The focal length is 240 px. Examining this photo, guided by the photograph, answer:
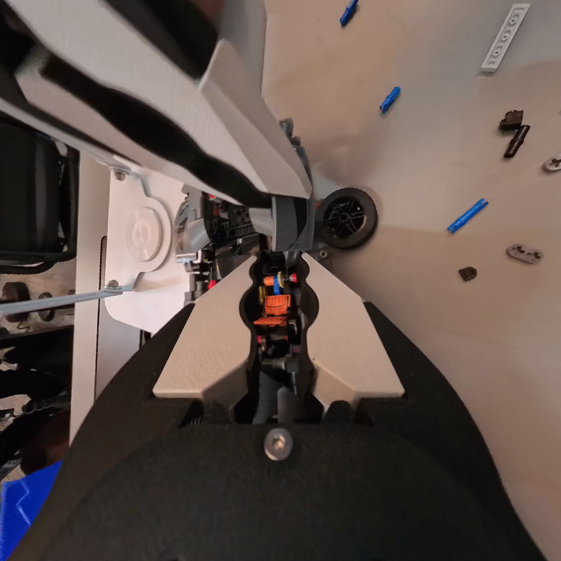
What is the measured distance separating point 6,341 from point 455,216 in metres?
2.003

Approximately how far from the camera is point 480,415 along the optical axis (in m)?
0.147

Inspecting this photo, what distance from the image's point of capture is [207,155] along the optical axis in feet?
0.269

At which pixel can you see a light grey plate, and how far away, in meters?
[505,39], 0.134 meters

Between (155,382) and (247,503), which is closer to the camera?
(247,503)

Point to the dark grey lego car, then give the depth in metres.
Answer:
(275,306), 0.167 metres

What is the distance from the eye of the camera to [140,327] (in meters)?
0.288

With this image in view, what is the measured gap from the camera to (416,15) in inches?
6.16

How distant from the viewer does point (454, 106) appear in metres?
0.149

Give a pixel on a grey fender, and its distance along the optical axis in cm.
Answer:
(288, 224), 11.9 cm

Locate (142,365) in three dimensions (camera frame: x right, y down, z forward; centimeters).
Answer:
(-4.1, 2.5, 6.9)

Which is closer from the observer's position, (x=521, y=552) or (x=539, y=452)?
(x=521, y=552)

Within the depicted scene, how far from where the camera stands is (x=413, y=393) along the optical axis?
0.062 meters

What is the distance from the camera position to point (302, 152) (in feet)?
0.370

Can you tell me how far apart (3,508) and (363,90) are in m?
0.498

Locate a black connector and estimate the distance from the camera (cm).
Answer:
(517, 142), 13.2 cm

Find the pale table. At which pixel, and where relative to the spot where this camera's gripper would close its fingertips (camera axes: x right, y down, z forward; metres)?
(424, 333), offset (0.098, 0.052, 0.008)

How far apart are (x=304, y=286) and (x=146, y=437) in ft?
0.238

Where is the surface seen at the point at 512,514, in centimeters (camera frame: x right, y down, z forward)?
(4.2, 4.3, 4.3)

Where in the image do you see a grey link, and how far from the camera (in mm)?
(524, 253), 134 mm

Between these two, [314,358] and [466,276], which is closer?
[314,358]

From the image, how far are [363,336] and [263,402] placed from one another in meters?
0.087

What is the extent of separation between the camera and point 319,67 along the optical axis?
0.186 meters
